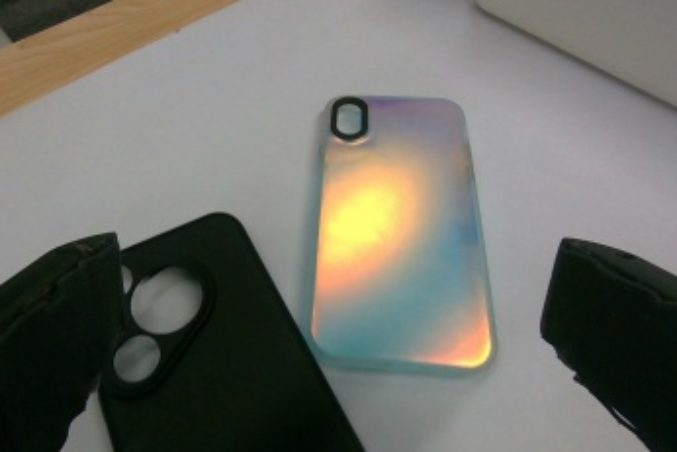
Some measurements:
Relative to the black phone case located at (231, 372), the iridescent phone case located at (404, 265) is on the right in the image.
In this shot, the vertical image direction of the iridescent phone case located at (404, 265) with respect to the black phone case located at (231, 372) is up.
